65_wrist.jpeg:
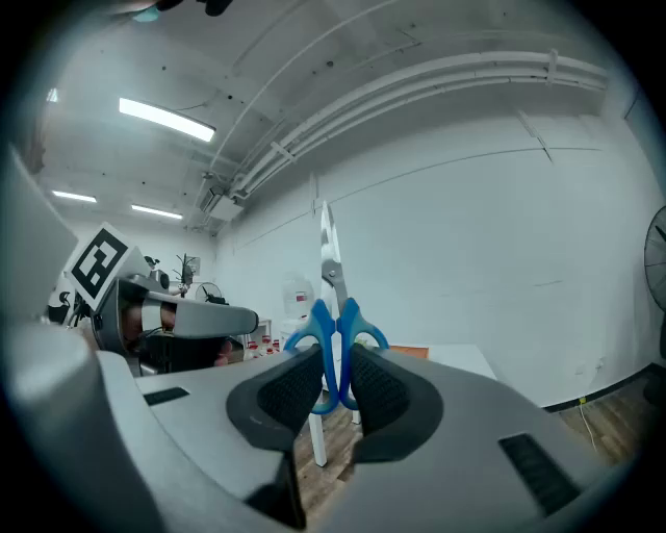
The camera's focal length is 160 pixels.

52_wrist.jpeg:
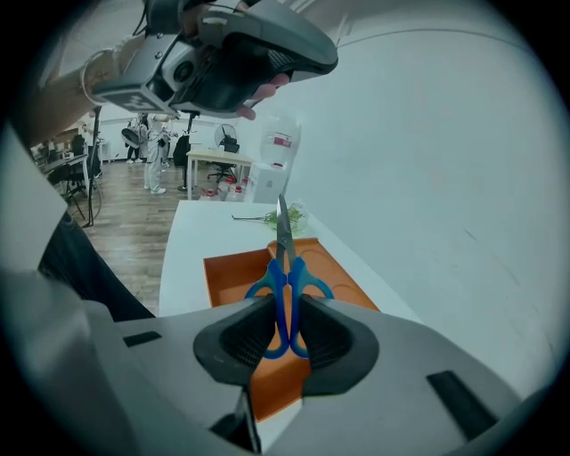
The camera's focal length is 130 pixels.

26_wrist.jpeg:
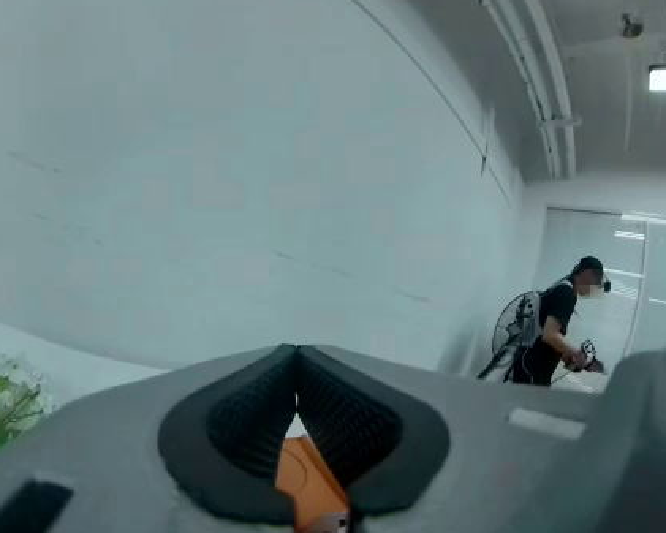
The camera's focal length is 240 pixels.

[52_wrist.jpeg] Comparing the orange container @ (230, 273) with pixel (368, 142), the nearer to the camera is the orange container @ (230, 273).
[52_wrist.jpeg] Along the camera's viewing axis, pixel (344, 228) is 0.76 m out.
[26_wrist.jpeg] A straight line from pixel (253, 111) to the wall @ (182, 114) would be 0.20 m long.
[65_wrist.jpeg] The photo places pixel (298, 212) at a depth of 2.04 m.
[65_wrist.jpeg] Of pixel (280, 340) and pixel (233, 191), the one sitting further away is pixel (233, 191).
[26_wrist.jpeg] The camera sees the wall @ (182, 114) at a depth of 0.46 m.
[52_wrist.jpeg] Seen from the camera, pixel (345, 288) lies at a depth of 0.25 m.
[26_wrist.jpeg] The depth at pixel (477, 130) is 1.40 m.
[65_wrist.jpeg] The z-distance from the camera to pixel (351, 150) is 1.64 m.
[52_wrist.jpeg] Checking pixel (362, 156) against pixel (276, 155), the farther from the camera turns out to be pixel (276, 155).
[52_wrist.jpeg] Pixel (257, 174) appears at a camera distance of 1.10 m.
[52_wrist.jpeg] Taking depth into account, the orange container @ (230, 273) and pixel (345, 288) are 0.23 m apart.
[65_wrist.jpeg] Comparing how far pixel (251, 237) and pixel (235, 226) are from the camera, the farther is pixel (235, 226).
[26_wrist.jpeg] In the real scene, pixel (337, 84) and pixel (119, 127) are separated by 0.71 m, point to point.
